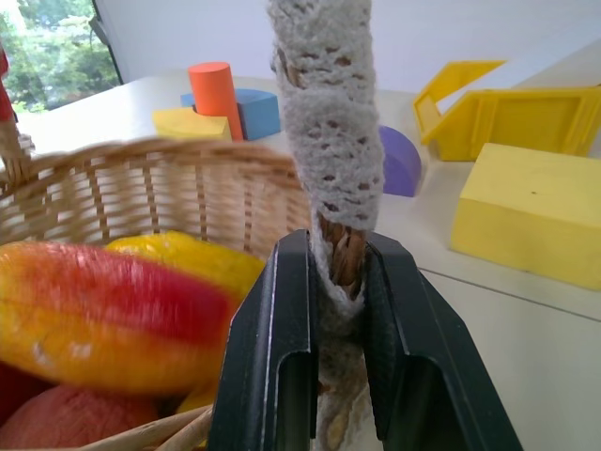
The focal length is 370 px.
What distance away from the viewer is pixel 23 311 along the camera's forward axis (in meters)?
0.123

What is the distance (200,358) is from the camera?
0.134m

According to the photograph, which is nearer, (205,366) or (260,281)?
(260,281)

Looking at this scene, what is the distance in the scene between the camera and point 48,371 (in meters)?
0.123

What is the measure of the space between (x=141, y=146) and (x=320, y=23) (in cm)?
19.7

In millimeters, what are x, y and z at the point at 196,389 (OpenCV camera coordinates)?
(-37, 61, 136)

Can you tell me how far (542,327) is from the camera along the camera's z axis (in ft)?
0.682

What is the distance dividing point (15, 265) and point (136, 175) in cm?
11.6

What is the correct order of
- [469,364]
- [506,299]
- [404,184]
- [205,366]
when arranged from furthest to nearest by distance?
[404,184], [506,299], [205,366], [469,364]

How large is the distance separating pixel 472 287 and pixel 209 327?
0.178 metres

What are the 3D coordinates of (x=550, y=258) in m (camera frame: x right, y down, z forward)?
(0.162, 0.022, 0.233)

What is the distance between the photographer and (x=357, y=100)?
0.063 m

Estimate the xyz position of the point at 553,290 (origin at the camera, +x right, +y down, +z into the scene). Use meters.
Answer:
(0.161, 0.042, 0.230)

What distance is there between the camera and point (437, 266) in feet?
0.847

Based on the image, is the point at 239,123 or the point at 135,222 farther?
the point at 239,123

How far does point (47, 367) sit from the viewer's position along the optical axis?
0.123 metres

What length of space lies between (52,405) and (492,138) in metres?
0.385

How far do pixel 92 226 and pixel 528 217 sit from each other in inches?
10.82

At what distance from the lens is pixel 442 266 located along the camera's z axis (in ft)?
0.842

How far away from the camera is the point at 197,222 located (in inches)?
9.93

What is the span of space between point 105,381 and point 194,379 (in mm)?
30

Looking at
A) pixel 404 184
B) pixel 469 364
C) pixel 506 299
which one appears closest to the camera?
pixel 469 364

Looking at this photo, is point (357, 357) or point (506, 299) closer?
point (357, 357)
